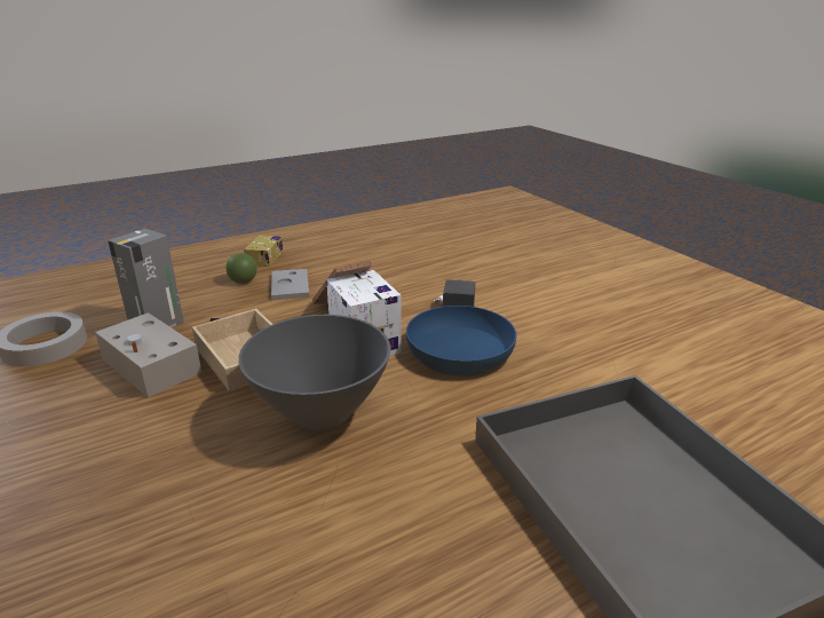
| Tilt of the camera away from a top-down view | 62° |
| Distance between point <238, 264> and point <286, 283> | 8.0 centimetres |
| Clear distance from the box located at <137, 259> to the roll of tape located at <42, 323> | 5.5 centimetres |
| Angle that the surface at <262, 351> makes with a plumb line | 24° |
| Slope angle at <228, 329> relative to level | 90° |
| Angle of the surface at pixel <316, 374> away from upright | 35° |
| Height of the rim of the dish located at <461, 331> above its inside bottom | 2.8 centimetres |
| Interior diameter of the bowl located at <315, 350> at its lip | 15.5 centimetres |
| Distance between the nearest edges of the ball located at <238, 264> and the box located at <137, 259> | 11.7 centimetres |
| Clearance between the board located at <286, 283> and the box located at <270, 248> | 3.9 centimetres |
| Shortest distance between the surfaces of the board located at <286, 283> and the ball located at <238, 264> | 2.5 centimetres |
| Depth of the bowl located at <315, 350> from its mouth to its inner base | 8.1 centimetres |
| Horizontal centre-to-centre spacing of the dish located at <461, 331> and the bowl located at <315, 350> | 21.5 centimetres |
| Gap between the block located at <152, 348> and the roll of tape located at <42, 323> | 5.0 centimetres |
